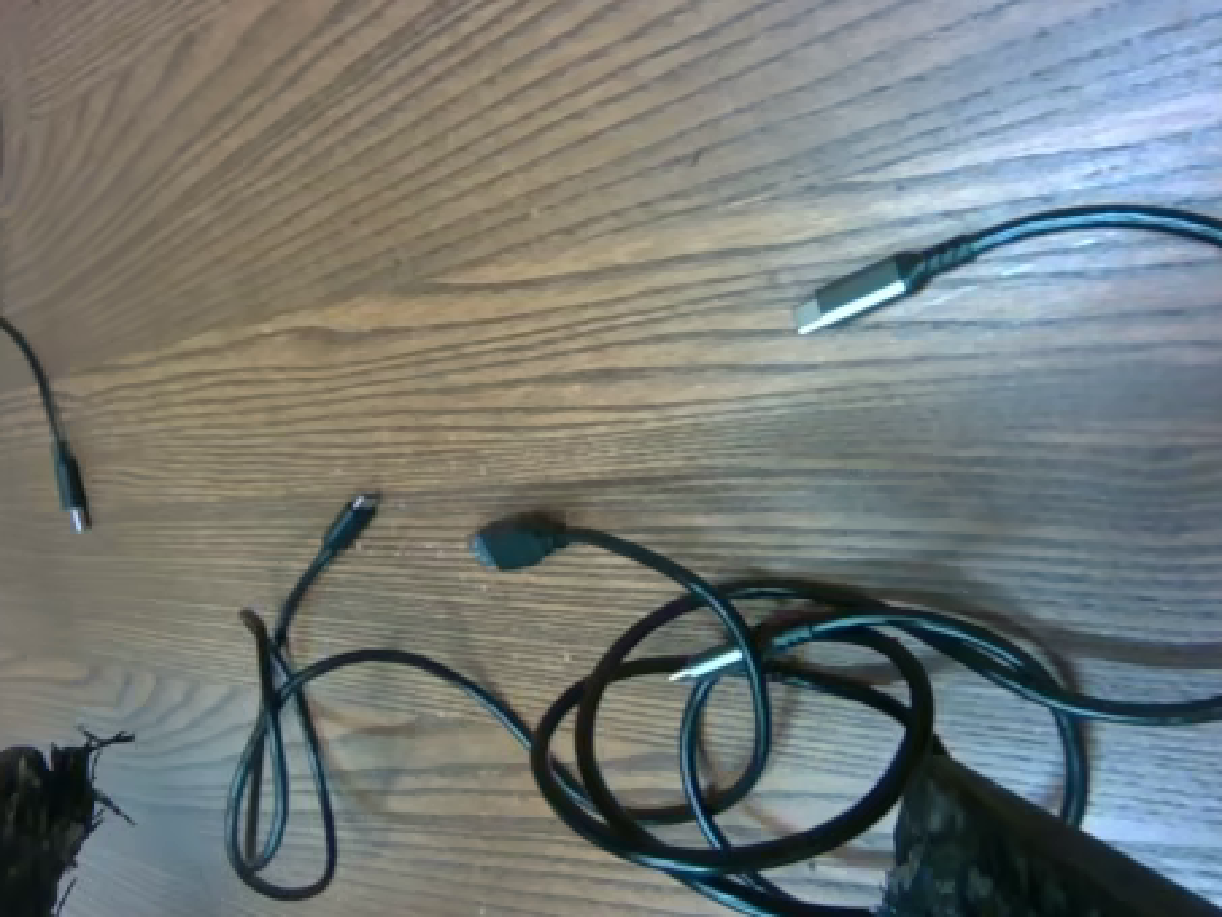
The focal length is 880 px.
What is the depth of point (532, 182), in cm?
27.3
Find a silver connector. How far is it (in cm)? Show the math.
Pixel: (875, 287)
Endpoints: (796, 318), (903, 274)
Size in the image = √((903 - 796)² + (318 - 274)²) = 116 px
Actual size ≈ 2.8 cm
Depth = focal length × actual size / size in the image = 880 × 2.8 / 116 = 21.2 cm
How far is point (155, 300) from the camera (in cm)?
39.7
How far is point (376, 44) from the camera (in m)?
0.297
